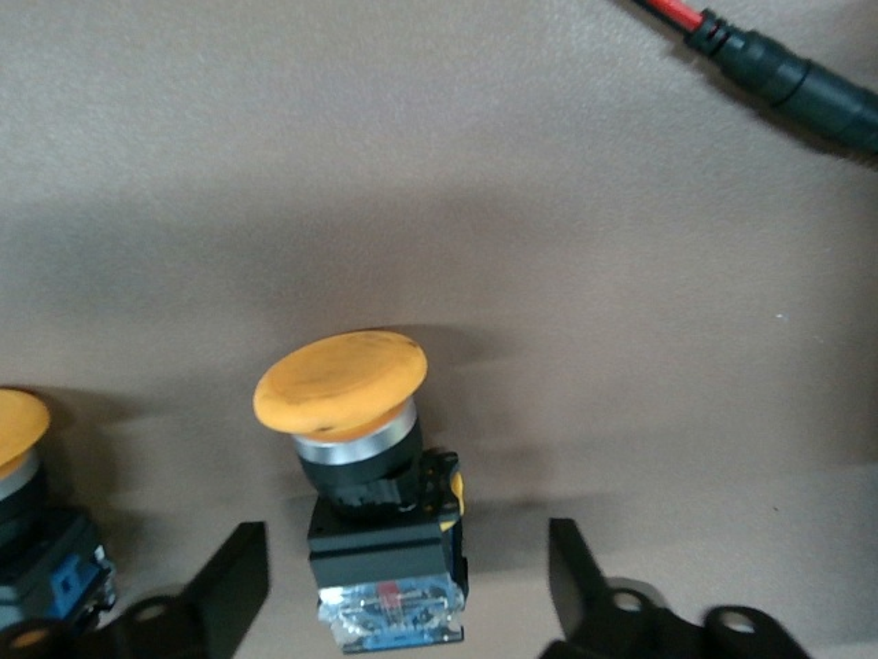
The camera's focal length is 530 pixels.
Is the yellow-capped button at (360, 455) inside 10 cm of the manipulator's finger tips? Yes.
